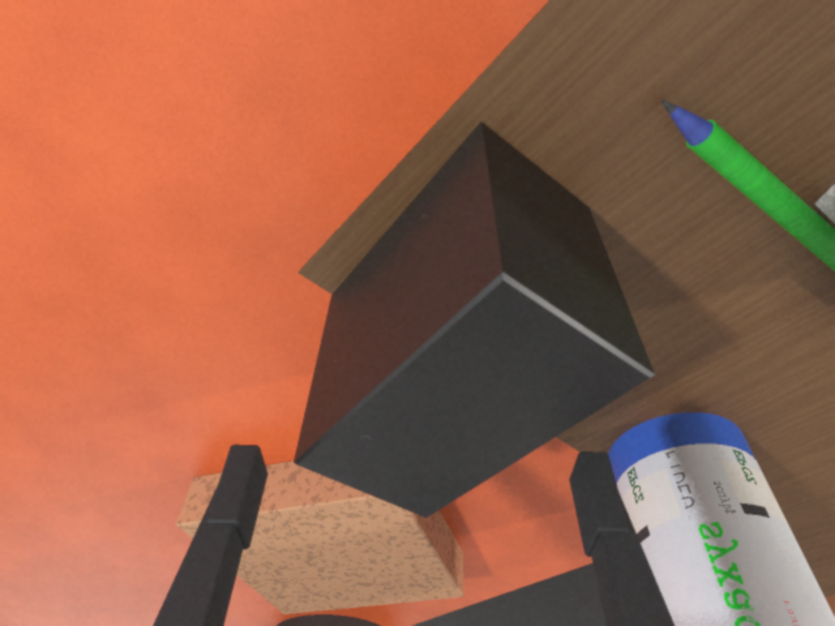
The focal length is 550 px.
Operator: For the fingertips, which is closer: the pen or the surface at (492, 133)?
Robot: Closer one's the surface at (492, 133).
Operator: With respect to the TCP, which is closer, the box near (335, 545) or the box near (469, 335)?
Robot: The nearer one: the box near (469, 335).
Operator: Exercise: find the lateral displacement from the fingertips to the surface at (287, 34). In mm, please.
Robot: 33 mm to the left, approximately.
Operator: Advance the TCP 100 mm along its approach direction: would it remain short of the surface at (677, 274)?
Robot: No.
